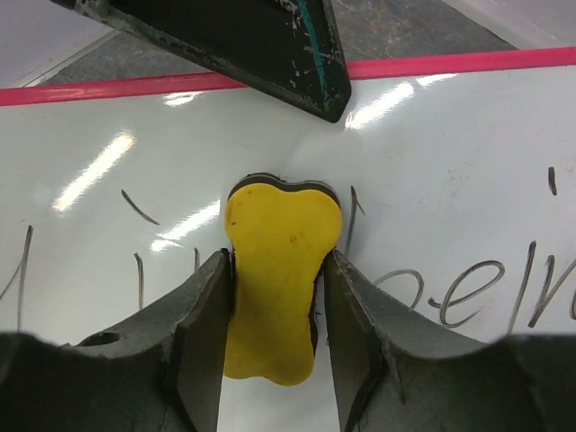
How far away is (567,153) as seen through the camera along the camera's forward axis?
0.14 meters

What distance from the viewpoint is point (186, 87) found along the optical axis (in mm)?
139

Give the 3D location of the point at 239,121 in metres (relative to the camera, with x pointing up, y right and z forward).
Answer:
(0.032, -0.016, 0.142)

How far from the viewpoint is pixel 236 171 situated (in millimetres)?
146

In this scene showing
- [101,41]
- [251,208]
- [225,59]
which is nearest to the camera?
[225,59]

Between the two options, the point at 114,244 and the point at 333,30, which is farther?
the point at 114,244

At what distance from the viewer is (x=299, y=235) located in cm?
13.3

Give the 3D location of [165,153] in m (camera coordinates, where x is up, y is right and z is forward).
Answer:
(0.022, -0.042, 0.145)

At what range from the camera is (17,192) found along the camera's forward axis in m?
0.15

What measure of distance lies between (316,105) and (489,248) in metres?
0.08

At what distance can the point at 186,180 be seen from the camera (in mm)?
148

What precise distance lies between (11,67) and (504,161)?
1.657 ft

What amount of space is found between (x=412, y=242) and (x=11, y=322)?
15.9 cm

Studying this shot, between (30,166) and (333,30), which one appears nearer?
(333,30)

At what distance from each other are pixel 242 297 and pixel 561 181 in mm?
116

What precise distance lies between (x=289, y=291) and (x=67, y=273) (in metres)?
0.09

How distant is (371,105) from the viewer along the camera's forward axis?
13.9 cm

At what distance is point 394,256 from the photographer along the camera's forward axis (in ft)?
0.51

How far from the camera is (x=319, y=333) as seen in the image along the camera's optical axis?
0.528ft

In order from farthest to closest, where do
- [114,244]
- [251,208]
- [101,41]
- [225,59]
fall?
[101,41], [114,244], [251,208], [225,59]

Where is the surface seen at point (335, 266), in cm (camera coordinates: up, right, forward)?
(-1.5, 1.4, 12.6)

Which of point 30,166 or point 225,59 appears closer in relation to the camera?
point 225,59

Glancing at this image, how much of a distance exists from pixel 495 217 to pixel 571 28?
13.12 inches
